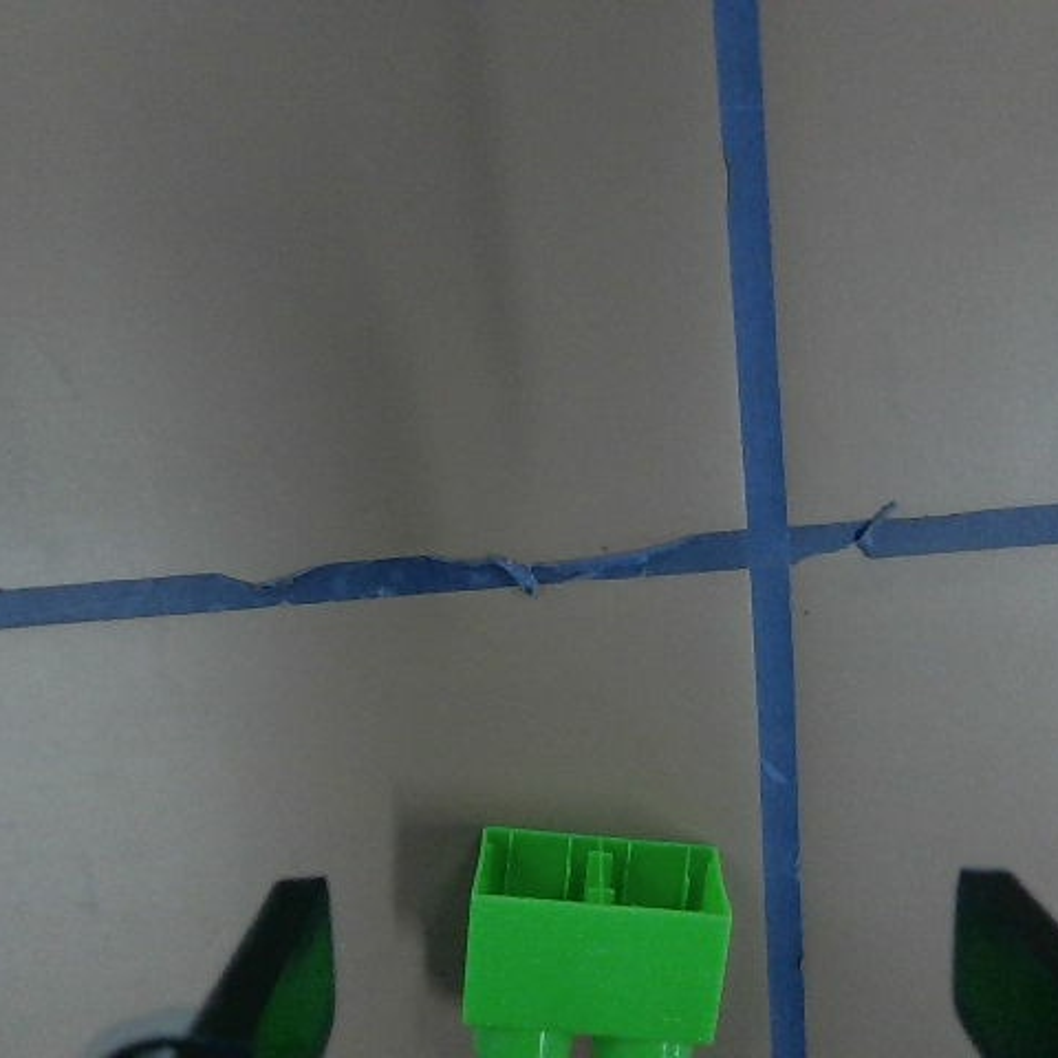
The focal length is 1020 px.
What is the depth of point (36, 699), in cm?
26.3
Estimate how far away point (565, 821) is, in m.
0.271
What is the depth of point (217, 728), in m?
0.265
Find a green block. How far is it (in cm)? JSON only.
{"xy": [598, 935], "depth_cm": 24.3}
